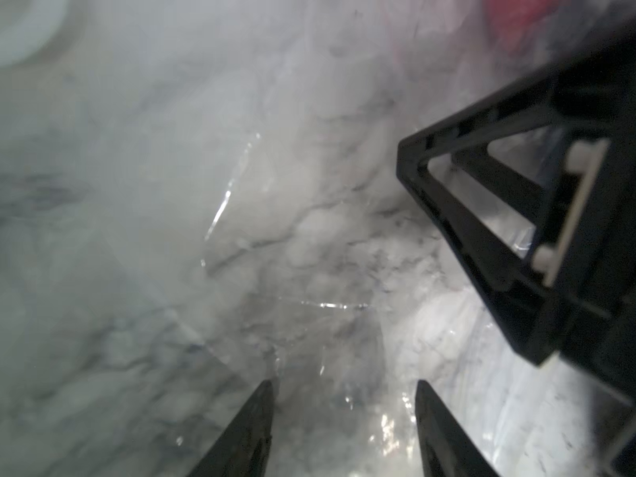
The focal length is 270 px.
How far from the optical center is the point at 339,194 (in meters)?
0.110

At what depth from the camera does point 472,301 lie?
4.56 inches

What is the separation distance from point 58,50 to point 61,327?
0.276 ft

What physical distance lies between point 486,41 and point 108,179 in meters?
0.174

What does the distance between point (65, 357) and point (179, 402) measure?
0.036 metres

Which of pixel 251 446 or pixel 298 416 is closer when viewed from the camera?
pixel 251 446

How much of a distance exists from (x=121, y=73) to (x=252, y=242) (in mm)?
70

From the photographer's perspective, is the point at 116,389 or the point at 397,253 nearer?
the point at 116,389

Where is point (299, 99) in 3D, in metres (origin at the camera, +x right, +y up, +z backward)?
(-0.007, 0.053, -0.110)

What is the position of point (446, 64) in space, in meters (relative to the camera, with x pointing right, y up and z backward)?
(0.062, 0.078, -0.124)

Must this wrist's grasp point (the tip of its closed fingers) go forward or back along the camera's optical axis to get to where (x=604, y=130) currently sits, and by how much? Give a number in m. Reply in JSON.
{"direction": "back", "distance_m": 0.044}

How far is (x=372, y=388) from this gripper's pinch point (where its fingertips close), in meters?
0.019

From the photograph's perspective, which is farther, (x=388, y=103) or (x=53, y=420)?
(x=388, y=103)

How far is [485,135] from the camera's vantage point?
0.241ft

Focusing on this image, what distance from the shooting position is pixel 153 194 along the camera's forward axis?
96 mm

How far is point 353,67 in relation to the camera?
0.381 feet

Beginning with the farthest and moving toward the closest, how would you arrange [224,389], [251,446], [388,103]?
[388,103] → [224,389] → [251,446]

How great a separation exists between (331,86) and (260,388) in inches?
4.39

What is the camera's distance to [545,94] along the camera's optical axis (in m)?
0.059

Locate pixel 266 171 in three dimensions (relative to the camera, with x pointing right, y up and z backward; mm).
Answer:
(-19, 24, -104)

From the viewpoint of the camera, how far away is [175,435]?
0.089 metres

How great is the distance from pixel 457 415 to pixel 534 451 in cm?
4.4

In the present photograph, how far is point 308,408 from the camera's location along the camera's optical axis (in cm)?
9.8

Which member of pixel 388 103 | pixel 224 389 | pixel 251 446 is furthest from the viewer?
pixel 388 103

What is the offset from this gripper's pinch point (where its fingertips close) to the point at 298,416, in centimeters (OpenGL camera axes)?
(-1.3, -1.0, -0.2)

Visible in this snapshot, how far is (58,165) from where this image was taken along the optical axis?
0.300 ft

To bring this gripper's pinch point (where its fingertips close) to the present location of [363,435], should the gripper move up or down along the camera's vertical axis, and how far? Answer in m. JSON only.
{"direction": "down", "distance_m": 0.020}
